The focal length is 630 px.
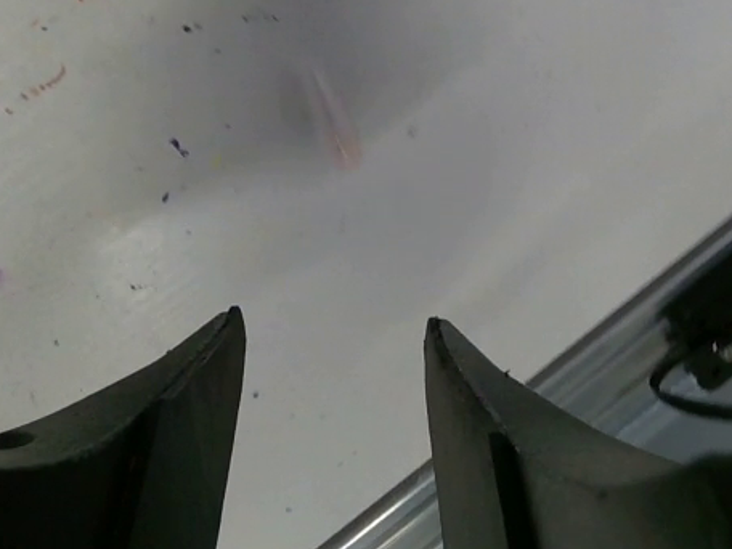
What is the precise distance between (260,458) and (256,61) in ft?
0.494

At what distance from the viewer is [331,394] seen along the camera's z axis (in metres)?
0.246

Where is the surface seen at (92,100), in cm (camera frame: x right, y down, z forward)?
(-7.4, -4.7, 16.6)

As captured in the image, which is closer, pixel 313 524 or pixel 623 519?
pixel 623 519

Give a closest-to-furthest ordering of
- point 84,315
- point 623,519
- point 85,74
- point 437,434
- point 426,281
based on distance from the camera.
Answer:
point 623,519, point 437,434, point 85,74, point 84,315, point 426,281

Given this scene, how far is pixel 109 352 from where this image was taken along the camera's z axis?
20.2cm

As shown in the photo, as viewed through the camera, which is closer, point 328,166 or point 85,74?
point 85,74

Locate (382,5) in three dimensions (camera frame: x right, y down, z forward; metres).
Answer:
(0.005, -0.080, 0.184)

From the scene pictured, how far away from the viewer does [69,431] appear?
78 millimetres

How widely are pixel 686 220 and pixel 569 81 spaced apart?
0.102 m

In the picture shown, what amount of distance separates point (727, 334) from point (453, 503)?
26.3 cm

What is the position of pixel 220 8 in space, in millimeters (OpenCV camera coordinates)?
(-40, -72, 168)

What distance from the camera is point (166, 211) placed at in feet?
0.616

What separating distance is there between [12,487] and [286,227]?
15.9 centimetres

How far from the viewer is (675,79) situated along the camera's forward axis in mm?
239

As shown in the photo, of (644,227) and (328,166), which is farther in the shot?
(644,227)

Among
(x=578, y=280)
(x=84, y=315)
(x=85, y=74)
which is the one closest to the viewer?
(x=85, y=74)

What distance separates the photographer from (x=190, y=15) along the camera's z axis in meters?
0.166

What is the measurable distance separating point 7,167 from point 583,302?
0.742ft

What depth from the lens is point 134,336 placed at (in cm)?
20.3

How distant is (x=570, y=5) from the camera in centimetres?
20.7

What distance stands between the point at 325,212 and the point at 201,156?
0.148 feet

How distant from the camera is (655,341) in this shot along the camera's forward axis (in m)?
0.307
